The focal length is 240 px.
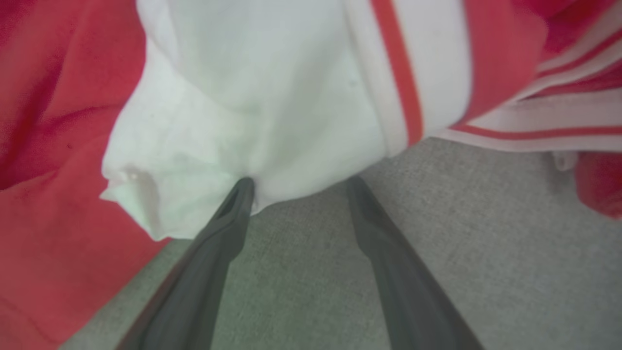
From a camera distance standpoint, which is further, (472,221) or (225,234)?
(472,221)

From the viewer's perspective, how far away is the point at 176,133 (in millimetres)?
92

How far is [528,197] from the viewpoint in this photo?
0.096 metres

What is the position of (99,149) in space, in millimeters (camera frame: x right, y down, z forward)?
(-86, -7, 94)

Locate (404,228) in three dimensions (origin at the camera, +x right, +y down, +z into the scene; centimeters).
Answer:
(3.7, 2.5, 9.4)

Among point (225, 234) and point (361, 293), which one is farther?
point (361, 293)

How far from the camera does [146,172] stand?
0.305 feet

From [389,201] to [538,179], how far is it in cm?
6.4

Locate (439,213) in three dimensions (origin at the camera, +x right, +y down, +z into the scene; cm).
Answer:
(5.1, 1.9, 9.4)

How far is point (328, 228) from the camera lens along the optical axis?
0.308ft

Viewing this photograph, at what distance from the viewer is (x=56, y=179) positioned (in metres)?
0.094

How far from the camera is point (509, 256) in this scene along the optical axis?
0.320 feet

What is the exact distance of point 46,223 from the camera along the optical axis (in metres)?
0.095

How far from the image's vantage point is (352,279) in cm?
9.5

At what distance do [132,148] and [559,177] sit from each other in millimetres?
174

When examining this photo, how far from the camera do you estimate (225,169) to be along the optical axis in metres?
0.096

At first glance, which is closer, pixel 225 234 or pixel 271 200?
pixel 225 234

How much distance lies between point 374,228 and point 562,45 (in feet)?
0.323

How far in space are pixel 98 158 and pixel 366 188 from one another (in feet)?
0.355

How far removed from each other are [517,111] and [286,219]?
0.315ft

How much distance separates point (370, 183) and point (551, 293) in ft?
0.329
